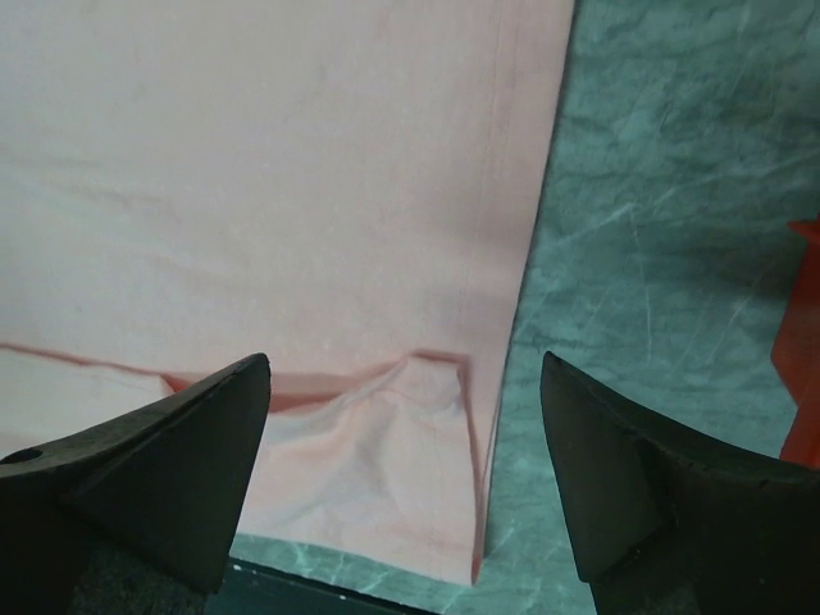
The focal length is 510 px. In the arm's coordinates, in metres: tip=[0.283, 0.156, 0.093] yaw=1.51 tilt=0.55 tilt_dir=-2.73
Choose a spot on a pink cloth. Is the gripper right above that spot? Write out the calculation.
Pink cloth: at (300, 182)
Going straight down, the gripper lands at: (460, 277)
Gap right in the image ~ -0.072 m
Gap up in the image ~ 0.039 m
Image right, in the arm's axes = (cos(yaw), sin(yaw)) = (cos(1.51), sin(1.51)) = (0.061, 0.998)
Image up, in the arm's axes = (-sin(yaw), cos(yaw)) = (-0.998, 0.061)
Move = gap right * image right + gap up * image up = -0.072 * (0.061, 0.998) + 0.039 * (-0.998, 0.061) = (-0.043, -0.069) m
Target = tip + move = (0.283, 0.156) + (-0.043, -0.069) = (0.240, 0.087) m
Distance to move = sqrt((-0.043)**2 + (-0.069)**2) = 0.081 m
Lined up (within 0.02 m)? 0.081 >= 0.02, so no
